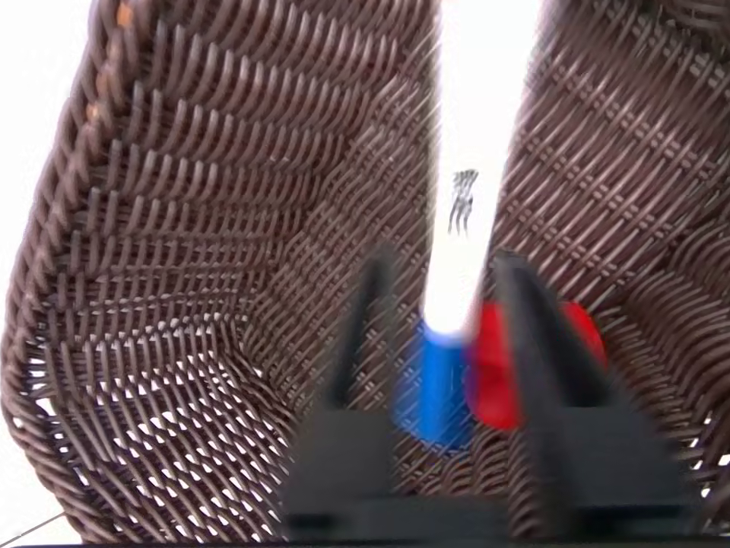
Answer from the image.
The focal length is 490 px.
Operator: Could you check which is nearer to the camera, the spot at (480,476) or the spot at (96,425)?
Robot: the spot at (480,476)
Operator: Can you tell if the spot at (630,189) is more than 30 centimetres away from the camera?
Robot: no
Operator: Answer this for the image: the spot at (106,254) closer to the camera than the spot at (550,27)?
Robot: no
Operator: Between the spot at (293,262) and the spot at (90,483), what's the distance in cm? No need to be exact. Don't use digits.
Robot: twelve centimetres
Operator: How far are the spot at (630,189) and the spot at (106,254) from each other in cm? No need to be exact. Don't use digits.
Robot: nineteen centimetres
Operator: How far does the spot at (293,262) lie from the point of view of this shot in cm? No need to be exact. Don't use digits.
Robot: twenty-five centimetres
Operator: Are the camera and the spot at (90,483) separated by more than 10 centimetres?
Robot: yes
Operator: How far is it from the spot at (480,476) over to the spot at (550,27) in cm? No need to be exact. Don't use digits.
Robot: sixteen centimetres
